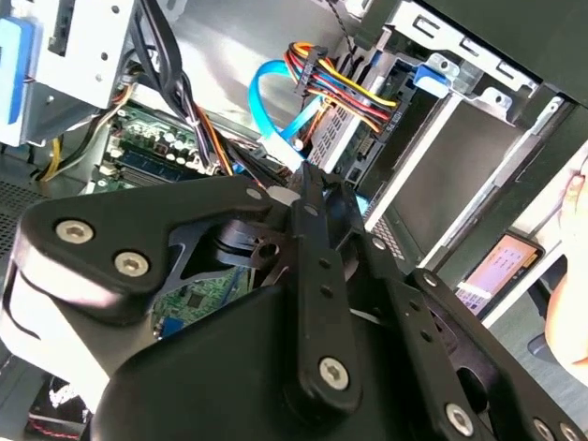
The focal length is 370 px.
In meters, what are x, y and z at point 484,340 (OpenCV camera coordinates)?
(0.051, 0.032, 0.099)

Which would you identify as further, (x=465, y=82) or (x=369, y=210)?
(x=369, y=210)

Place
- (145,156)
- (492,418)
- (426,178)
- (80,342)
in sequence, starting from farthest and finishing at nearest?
(145,156), (426,178), (492,418), (80,342)

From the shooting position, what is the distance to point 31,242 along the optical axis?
64mm

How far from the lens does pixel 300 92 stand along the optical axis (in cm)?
18.4

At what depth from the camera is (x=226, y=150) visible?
0.285m

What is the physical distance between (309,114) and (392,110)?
10.1 cm

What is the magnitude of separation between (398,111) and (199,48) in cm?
20.3

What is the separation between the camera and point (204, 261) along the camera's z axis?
105 millimetres

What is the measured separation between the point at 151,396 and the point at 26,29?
16.6 cm

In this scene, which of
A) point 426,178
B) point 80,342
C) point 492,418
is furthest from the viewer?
point 426,178

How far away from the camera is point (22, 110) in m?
0.172

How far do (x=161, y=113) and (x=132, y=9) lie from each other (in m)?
0.178

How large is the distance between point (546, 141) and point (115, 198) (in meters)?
0.198

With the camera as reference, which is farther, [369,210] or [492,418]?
[369,210]

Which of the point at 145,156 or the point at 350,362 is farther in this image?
the point at 145,156

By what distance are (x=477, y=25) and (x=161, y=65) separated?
163mm

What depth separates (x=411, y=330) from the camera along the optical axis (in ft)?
0.271

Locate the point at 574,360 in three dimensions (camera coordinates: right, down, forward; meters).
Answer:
(0.422, 0.210, 0.552)

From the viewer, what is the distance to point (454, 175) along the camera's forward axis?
262 millimetres

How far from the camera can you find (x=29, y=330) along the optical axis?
0.247 ft

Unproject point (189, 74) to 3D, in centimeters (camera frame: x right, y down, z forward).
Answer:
(-9.0, -12.7, 31.9)

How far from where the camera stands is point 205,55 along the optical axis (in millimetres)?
312
